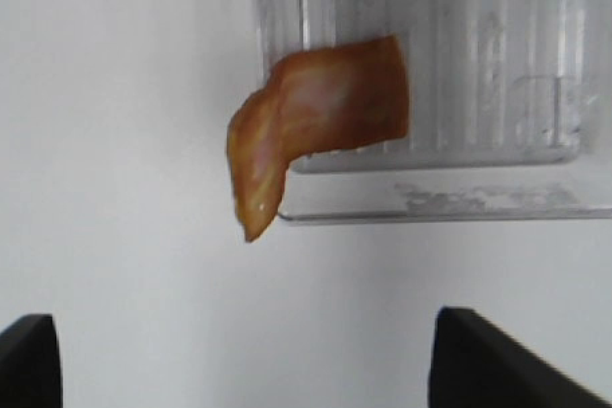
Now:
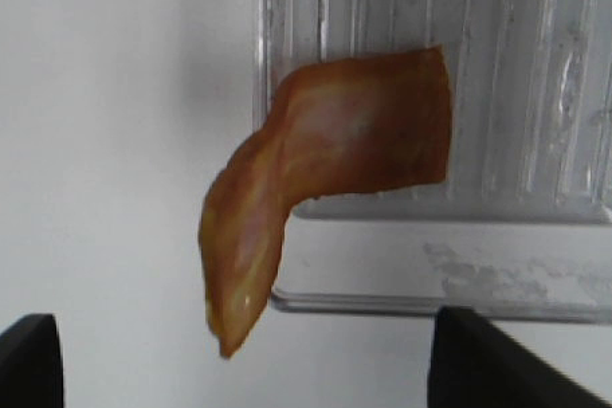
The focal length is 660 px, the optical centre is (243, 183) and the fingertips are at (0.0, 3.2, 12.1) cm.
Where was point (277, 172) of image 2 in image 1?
[278, 125]
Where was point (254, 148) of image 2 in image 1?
[260, 99]
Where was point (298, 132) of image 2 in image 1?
[291, 102]
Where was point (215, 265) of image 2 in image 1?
[239, 170]
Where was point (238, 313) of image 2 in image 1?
[256, 212]
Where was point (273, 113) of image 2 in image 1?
[271, 80]
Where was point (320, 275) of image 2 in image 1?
[315, 205]
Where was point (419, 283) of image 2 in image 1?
[388, 203]
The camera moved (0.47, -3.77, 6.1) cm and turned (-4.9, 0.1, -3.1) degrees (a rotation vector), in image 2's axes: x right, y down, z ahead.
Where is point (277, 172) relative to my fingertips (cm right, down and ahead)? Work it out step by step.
Same point in image 1: (278, 125)
Lens distortion: small
Without the rotation = (278, 125) rotated by (4.9, -0.1, 3.1) degrees = (282, 70)
Disparity in y = 70 − 172 = -102 px
Pixels from centre = 70 − 183 = -113 px
Depth = (focal length × move down − pixels from centre × move ahead) ÷ disparity = (660 × (-3.77) − (-113) × 6.1) ÷ (-102) = (-2488.2 − (-689.3)) ÷ (-102) = -1798.9 ÷ (-102) = 17.6 cm
Right of the camera = (x − centre x) × depth ÷ focal length = (277 − 243) × 17.6 ÷ 660 = 0.9 cm
Down from the camera = (y − centre y) × depth ÷ focal length = (172 − 183) × 17.6 ÷ 660 = -0.3 cm
From the fingertips = (right, down, depth) − fingertips = (0.9, -0.3, 17.6) − (0.0, 3.2, 12.1) = (0.9, -3.5, 5.5) cm
Would the fingertips close on that exact spot? no
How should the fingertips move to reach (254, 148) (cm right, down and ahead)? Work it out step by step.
Same point in image 1: (260, 99)
Lens distortion: small
Without the rotation = (260, 99) rotated by (4.9, -0.1, 3.1) degrees = (265, 42)
Disparity in y = 42 − 148 = -106 px
Pixels from centre = 42 − 183 = -141 px
Depth = (focal length × move down − pixels from centre × move ahead) ÷ disparity = (660 × (-3.77) − (-141) × 6.1) ÷ (-106) = (-2488.2 − (-860.1)) ÷ (-106) = -1628.1 ÷ (-106) = 15.4 cm
Right of the camera = (x − centre x) × depth ÷ focal length = (254 − 243) × 15.4 ÷ 660 = 0.3 cm
Down from the camera = (y − centre y) × depth ÷ focal length = (148 − 183) × 15.4 ÷ 660 = -0.8 cm
From the fingertips = (right, down, depth) − fingertips = (0.3, -0.8, 15.4) − (0.0, 3.2, 12.1) = (0.3, -4.0, 3.3) cm
Would the fingertips close on that exact spot? no
